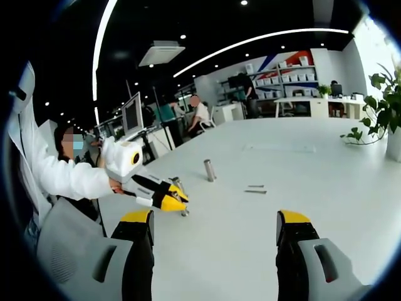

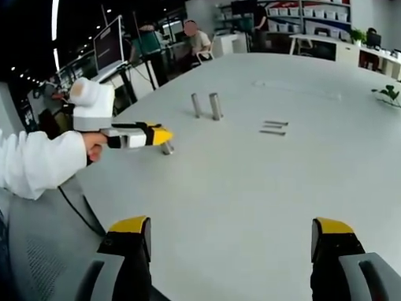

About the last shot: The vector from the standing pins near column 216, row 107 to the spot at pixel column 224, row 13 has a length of 577.7 centimeters.
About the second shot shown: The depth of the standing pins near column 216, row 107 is 37.6 centimeters.
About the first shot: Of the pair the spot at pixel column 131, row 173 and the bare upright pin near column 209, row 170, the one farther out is the bare upright pin near column 209, row 170.
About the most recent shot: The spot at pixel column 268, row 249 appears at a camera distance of 16.2 centimeters.
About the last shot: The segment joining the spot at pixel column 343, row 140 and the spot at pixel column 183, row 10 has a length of 633.5 centimeters.
